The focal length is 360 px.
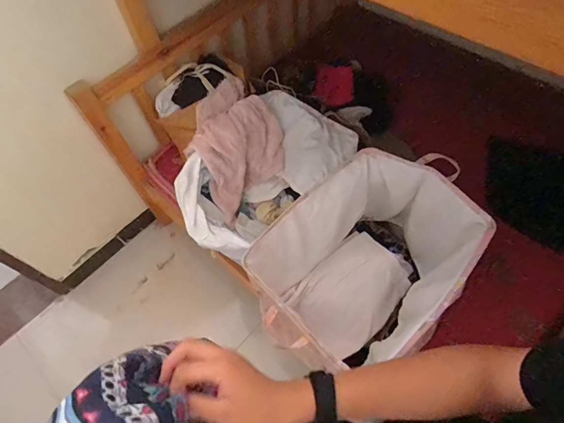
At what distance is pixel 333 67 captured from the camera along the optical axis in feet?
4.601

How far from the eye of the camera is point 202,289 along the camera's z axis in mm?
1911

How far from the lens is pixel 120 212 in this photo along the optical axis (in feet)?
5.824

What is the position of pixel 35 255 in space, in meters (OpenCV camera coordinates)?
(-1.039, 0.186, 1.511)

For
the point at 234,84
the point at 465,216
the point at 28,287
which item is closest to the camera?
the point at 465,216

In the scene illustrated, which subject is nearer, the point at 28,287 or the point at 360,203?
the point at 360,203

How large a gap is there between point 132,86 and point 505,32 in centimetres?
131.8

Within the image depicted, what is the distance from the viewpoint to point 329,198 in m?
1.005

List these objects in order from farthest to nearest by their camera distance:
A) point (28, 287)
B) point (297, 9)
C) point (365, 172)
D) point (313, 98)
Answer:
1. point (28, 287)
2. point (313, 98)
3. point (297, 9)
4. point (365, 172)

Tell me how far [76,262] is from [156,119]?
78.3 cm

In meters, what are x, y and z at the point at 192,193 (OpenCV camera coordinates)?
(-0.294, -0.061, 1.179)

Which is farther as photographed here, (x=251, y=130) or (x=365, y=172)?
(x=251, y=130)

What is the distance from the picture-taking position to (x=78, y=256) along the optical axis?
1685 mm

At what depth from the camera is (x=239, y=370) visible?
41.5 centimetres

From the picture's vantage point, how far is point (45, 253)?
1.536m

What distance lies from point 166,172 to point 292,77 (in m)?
0.693

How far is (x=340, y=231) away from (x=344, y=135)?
36.0 centimetres

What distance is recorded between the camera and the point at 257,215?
51.37 inches

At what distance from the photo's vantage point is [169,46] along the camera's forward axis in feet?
4.518

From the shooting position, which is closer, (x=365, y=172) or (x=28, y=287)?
(x=365, y=172)

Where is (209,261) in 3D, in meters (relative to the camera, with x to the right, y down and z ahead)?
(-0.389, 0.268, 1.921)

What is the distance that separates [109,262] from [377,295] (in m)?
1.389

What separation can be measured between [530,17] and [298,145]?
0.852m
